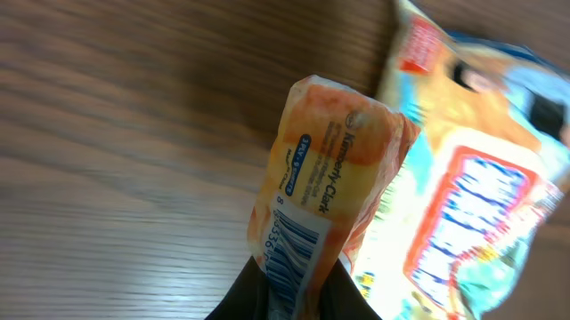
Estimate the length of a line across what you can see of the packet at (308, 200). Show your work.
Real span: about 5.2 cm
Edges: (268, 279), (362, 95)
Span in the image = sqrt((362 - 268)^2 + (279 - 95)^2) = 207 px
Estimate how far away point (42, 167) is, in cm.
13.7
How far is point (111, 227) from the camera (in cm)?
14.8
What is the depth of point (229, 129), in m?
0.16
